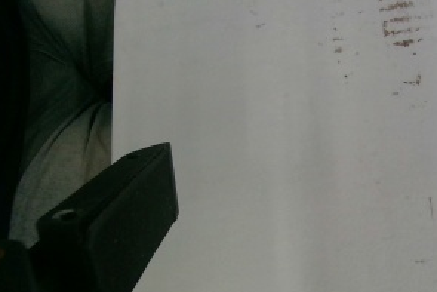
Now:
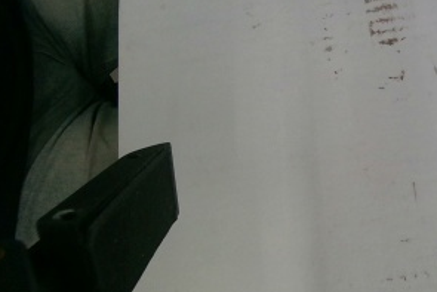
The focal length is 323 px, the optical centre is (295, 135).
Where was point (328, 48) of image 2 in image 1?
[337, 49]
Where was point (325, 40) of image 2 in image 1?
[334, 41]
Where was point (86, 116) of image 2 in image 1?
[84, 118]
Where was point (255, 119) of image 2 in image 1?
[258, 126]
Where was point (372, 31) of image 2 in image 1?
[386, 32]
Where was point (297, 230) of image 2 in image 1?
[301, 248]
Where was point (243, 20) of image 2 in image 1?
[247, 18]
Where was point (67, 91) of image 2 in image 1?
[65, 91]
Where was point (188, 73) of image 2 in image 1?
[187, 75]
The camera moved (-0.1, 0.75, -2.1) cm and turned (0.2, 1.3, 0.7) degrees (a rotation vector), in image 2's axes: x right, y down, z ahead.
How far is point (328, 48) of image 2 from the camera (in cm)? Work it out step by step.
Same point in image 1: (337, 49)
Lens distortion: small
With the camera's turn undone = (337, 49) rotated by (-0.2, -1.3, -0.7) degrees = (328, 50)
Shift in y = 50 - 48 = 2 px, too small to triangulate
Estimated depth ≈ 28.4 cm
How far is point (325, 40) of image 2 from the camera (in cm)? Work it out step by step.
Same point in image 1: (334, 41)
Lens distortion: small
With the camera's turn undone = (334, 41) rotated by (-0.2, -1.3, -0.7) degrees = (325, 42)
Shift in y = 42 - 40 = 2 px, too small to triangulate
Estimated depth ≈ 28.5 cm
